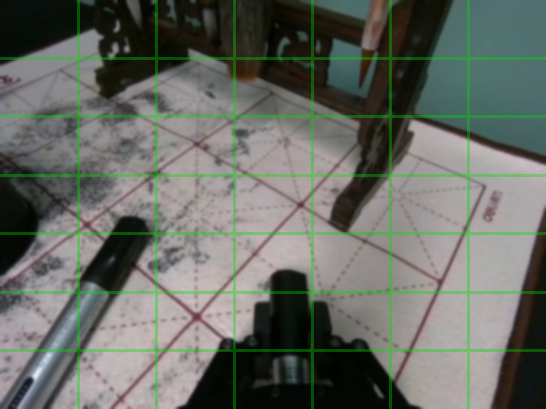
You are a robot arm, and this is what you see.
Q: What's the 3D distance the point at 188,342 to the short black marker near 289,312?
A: Roughly 6.2 cm
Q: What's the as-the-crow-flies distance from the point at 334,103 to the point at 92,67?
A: Roughly 27.0 cm
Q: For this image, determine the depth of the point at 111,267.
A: Roughly 18.9 cm
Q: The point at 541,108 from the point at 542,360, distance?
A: Roughly 19.6 cm
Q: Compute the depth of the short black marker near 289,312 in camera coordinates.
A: Roughly 15.2 cm
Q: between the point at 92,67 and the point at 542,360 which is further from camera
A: The point at 92,67
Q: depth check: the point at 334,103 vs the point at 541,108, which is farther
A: The point at 541,108
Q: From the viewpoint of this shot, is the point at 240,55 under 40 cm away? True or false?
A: True
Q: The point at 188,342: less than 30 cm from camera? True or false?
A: True
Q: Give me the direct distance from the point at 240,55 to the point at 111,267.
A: Roughly 14.9 cm
